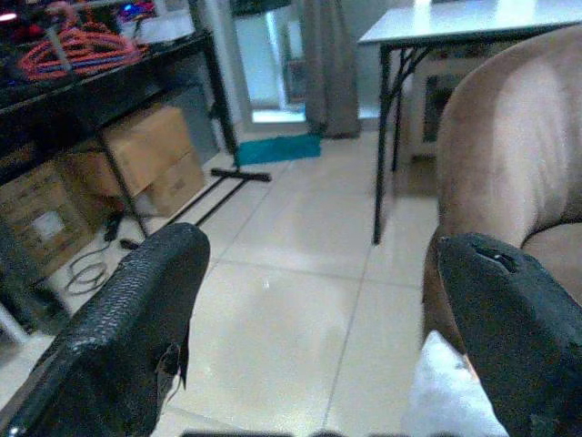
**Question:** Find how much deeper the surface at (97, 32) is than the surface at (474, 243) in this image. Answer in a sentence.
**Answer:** The difference in camera distance, the surface at (97, 32) minus the surface at (474, 243), is 44.7 in.

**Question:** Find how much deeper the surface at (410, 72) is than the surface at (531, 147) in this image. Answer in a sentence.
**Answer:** The difference in camera distance, the surface at (410, 72) minus the surface at (531, 147), is 19.1 in.

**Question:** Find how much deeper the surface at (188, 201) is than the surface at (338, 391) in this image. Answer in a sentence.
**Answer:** The difference in camera distance, the surface at (188, 201) minus the surface at (338, 391), is 31.9 in.

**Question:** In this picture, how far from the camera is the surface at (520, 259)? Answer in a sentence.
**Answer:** The distance from the camera to the surface at (520, 259) comes out to 2.9 in.

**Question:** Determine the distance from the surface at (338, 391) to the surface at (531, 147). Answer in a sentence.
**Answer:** Measured in 3D, the distance from the surface at (338, 391) to the surface at (531, 147) is 28.1 in.

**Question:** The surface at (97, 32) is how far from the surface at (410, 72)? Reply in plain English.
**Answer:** Straight-line distance, the surface at (410, 72) to the surface at (97, 32): 40.9 in.

